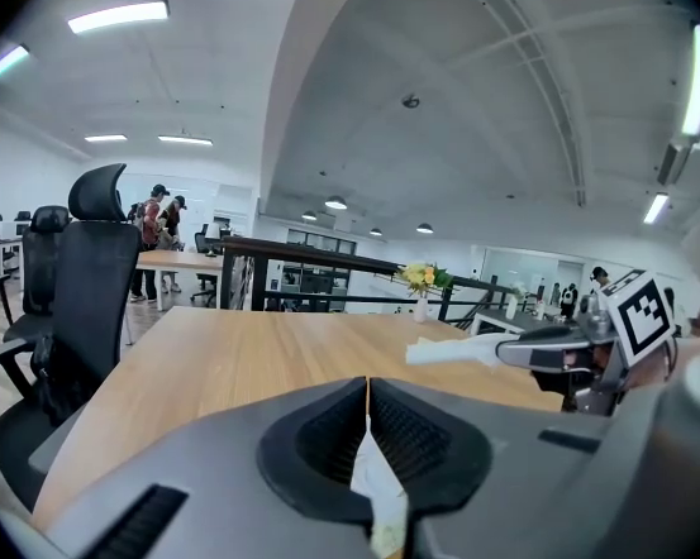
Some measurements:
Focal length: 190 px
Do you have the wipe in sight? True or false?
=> true
